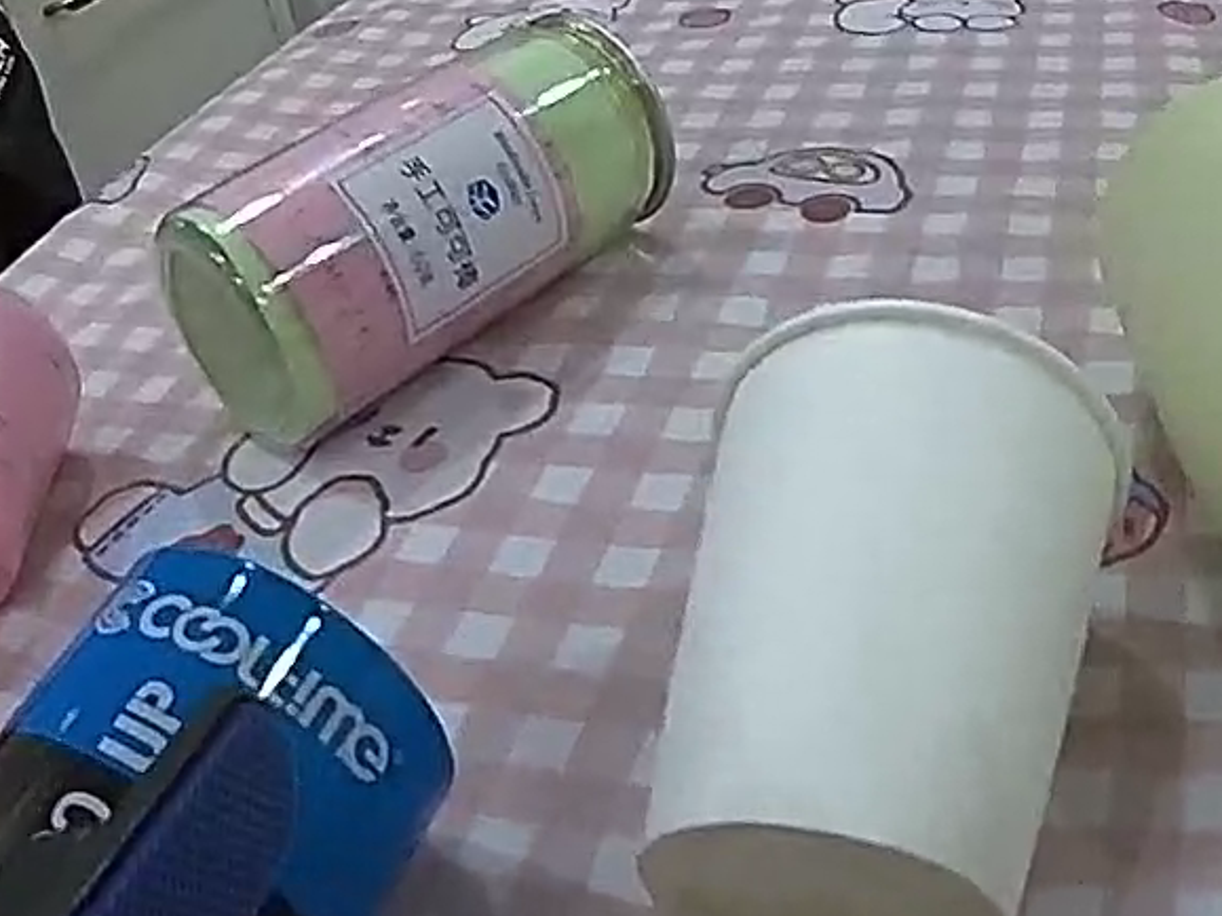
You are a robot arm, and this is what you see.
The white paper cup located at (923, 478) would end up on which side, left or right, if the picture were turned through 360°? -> right
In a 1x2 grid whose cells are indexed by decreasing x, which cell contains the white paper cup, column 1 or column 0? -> column 0
